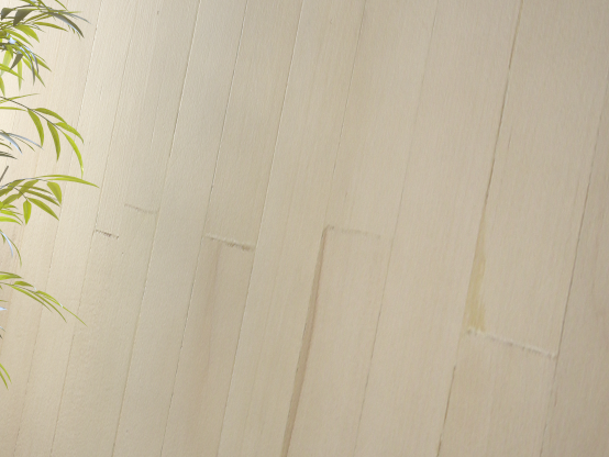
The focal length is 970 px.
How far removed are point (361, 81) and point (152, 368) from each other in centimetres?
83

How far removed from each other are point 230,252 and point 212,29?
0.52 metres

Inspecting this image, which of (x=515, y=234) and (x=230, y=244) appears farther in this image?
(x=230, y=244)

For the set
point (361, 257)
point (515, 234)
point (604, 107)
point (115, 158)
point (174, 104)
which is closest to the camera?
point (604, 107)

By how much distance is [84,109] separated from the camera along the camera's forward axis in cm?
257

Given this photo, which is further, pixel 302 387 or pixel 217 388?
pixel 217 388

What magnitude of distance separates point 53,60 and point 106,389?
0.96m

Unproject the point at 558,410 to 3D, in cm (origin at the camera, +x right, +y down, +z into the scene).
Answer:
(38, 27, 145)

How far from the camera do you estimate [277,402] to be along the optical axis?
1897 millimetres

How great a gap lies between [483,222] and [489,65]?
27cm

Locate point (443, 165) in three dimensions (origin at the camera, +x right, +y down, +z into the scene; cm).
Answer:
(24, -11, 166)

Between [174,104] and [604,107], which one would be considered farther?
[174,104]

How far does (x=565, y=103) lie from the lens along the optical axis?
150 cm

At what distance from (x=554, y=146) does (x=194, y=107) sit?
0.97 m

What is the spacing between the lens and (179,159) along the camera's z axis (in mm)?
2226

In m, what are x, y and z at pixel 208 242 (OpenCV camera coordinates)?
(-0.21, 0.03, 2.11)

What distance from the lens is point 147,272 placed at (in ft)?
7.43

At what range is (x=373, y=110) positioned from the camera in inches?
70.7

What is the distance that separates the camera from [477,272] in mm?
1583

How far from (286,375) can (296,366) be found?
0.11 ft

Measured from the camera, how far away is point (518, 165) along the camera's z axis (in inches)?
61.0

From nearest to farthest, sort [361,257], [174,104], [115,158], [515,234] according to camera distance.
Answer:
[515,234] → [361,257] → [174,104] → [115,158]

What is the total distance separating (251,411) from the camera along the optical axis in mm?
1949
